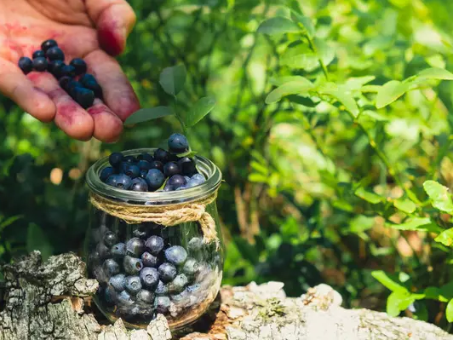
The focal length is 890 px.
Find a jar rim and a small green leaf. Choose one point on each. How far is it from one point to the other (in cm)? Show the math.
Jar rim: at (154, 196), depth ≈ 39.8 cm
Small green leaf: at (148, 114), depth ≈ 43.1 cm
Difference in the image plane ≈ 3.9 cm
Depth difference = 43.1 − 39.8 = 3.3 cm
Distance = √(difference in the image plane² + depth difference²) = √(3.9² + 3.3²) = 5.1 cm
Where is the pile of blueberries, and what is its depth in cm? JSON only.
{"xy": [151, 270], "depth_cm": 40.2}
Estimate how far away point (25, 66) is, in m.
0.52
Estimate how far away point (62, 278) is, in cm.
41.7
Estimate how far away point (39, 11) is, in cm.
58.2
